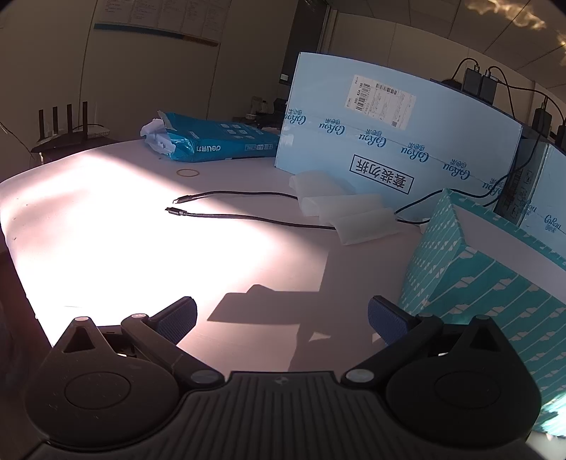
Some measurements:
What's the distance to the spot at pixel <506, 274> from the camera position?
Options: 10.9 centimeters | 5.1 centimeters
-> 10.9 centimeters
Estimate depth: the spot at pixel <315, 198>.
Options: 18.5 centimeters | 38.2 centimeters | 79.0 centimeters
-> 38.2 centimeters
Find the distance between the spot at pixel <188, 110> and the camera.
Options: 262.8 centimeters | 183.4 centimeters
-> 183.4 centimeters
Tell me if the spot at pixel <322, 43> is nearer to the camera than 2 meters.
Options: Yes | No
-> No
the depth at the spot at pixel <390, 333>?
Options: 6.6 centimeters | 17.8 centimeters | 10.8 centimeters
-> 10.8 centimeters
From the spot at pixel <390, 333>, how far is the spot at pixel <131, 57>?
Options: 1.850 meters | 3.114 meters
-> 1.850 meters
